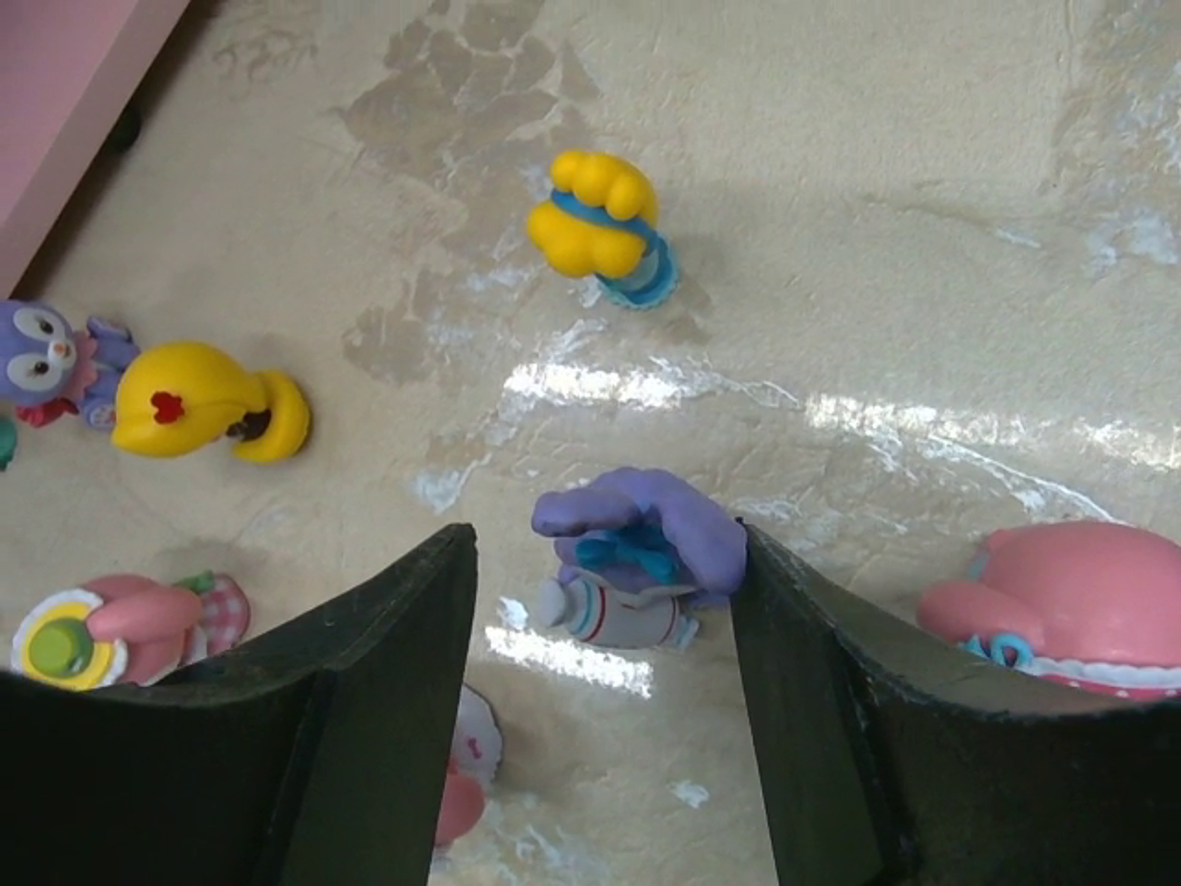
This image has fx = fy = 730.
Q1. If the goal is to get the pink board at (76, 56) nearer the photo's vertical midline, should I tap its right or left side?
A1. left

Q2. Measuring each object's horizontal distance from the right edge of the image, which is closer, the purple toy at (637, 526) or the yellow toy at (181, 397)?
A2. the purple toy

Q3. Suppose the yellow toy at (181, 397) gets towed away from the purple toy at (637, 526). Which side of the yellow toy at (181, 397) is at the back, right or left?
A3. right

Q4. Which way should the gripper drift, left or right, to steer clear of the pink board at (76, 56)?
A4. right

